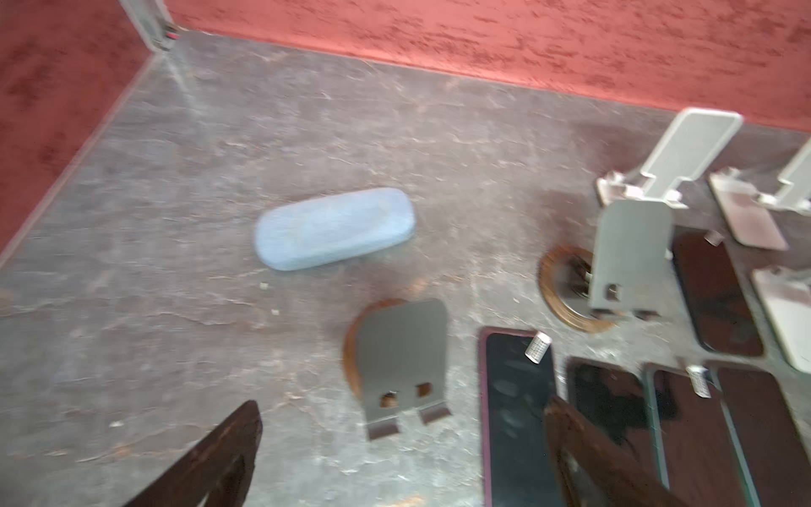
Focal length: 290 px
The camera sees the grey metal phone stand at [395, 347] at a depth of 8 inches.
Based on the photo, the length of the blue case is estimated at 6 inches.
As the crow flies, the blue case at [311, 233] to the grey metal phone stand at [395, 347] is 6 inches.
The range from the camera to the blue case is 11 inches.
